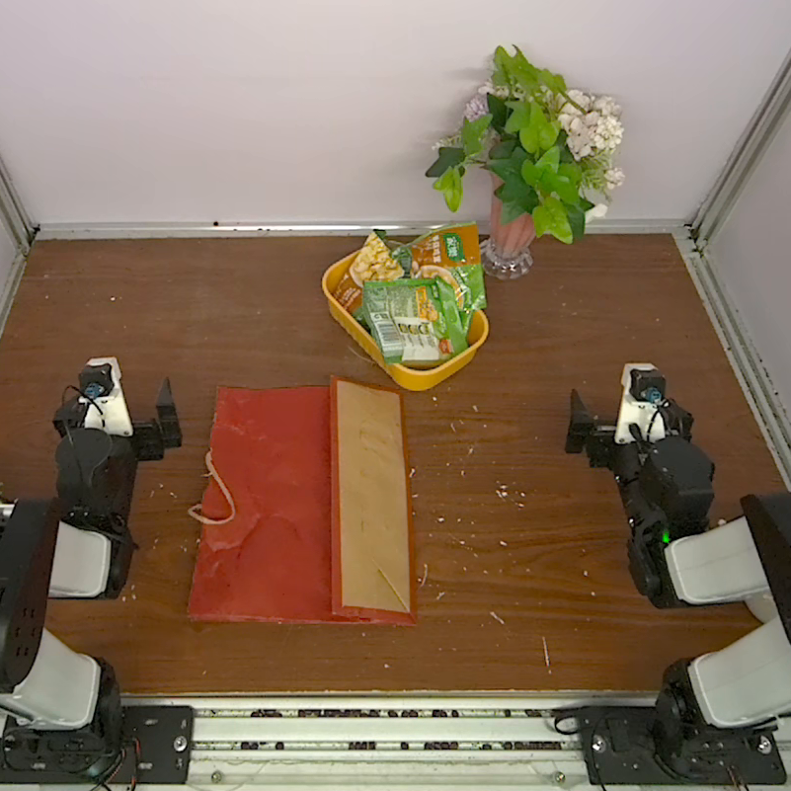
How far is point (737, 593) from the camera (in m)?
0.609
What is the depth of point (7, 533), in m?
0.504
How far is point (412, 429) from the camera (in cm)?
99.1
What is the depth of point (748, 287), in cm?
118.8
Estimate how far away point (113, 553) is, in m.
0.705
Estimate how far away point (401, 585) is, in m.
0.843
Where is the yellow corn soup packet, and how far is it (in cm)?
(376, 260), 108.0 cm
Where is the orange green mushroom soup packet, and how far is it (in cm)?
(452, 255), 105.3 cm
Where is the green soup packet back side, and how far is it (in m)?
(413, 322), 1.030 m
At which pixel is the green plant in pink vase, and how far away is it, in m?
(545, 145), 0.903 m
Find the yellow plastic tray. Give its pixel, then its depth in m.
(415, 378), 0.996 m
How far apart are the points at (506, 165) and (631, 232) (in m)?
0.479
